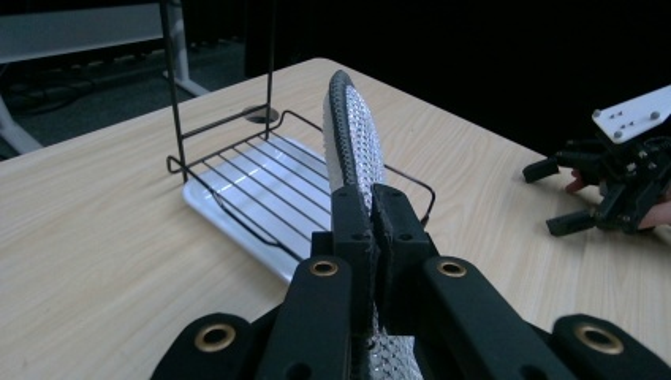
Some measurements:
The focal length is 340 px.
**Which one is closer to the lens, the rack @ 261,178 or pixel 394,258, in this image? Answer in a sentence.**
Comparing how far the rack @ 261,178 and pixel 394,258 are from the camera, the nearer is pixel 394,258.

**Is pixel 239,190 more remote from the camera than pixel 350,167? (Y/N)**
Y.

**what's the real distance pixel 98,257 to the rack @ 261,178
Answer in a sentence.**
The estimated distance from the rack @ 261,178 to pixel 98,257 is 157 mm.

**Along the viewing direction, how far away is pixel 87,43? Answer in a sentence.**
Seen from the camera, pixel 87,43 lies at a depth of 1445 mm.

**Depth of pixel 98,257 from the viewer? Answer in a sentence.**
The picture puts pixel 98,257 at a depth of 265 mm.

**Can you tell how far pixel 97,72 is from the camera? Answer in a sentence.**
Pixel 97,72 has a depth from the camera of 1776 mm.

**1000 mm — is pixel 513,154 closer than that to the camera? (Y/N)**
Y.

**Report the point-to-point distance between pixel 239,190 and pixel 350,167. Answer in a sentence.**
In the real scene, pixel 239,190 and pixel 350,167 are separated by 240 mm, point to point.

